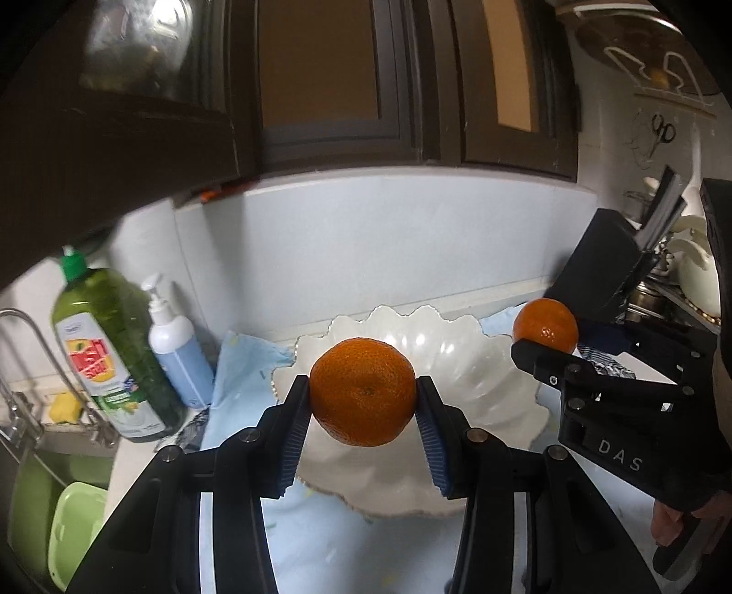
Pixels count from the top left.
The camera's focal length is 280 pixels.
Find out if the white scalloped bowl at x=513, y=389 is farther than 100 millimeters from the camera yes
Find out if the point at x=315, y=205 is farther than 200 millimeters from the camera yes
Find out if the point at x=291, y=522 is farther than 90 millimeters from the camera yes
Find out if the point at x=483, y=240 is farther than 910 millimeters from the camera no
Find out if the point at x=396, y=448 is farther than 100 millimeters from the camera yes
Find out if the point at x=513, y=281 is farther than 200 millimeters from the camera yes
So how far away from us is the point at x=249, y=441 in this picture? approx. 69 millimeters
